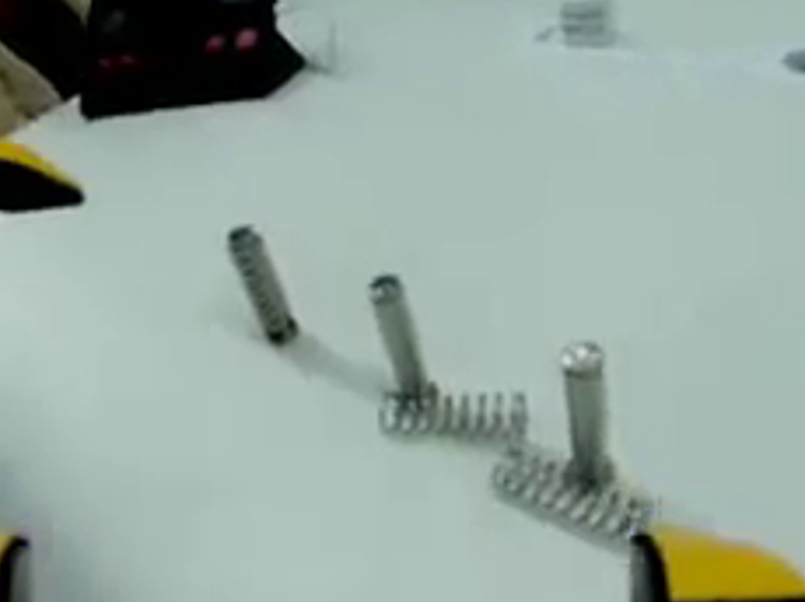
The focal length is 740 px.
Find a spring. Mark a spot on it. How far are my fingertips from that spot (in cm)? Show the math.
Where the fingertips would meet: pixel (355, 534), depth: about 12.5 cm
Spring: pixel (498, 418), depth: about 25.4 cm
Forward = object depth - fingertip depth = 25.4 - 12.5 = 12.9 cm
Right of the fingertips: about 5.6 cm
Down from the fingertips: about 1.8 cm
Distance = sqrt(forward^2 + right^2 + down^2) = sqrt(12.9^2 + 5.6^2 + 1.8^2) = 14.2 cm
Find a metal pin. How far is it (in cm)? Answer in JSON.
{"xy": [411, 383], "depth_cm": 26.6}
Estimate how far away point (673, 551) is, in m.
0.083
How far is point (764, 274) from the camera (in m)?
0.269
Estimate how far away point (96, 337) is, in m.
0.371
